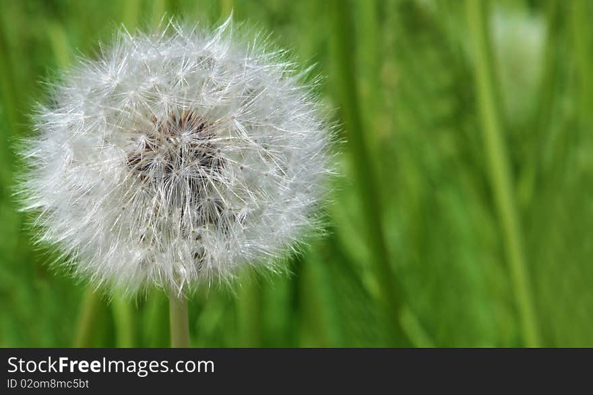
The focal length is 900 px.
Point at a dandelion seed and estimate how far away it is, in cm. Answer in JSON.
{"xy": [178, 160], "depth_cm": 13.6}
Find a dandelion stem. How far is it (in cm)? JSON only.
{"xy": [178, 320], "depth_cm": 12.5}
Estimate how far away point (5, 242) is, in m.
0.202
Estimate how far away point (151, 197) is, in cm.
13.5
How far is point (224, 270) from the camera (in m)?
0.135
